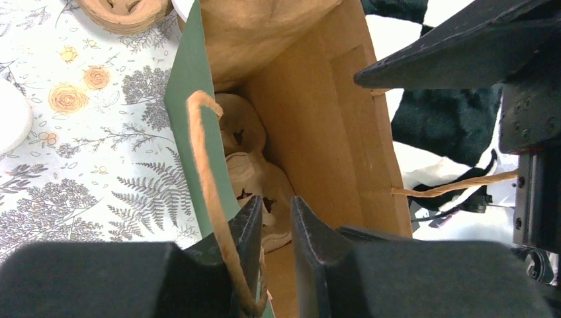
Give me the range from the camera to the white lid at pixel x=16, y=115. (in centimeters)
=> About 30.5cm.
Give me the range from the camera to the black-and-white checked cushion at pixel x=442, y=119. (in centimeters)
=> About 37.0cm.
With respect to the gripper, is the black-and-white checked cushion at pixel x=442, y=119 located on the left or on the right?
=> Right.
The gripper needs to line up with the white lid at pixel x=16, y=115; what side-to-side move does that take (centimeters)?
=> Left by 28.5cm.
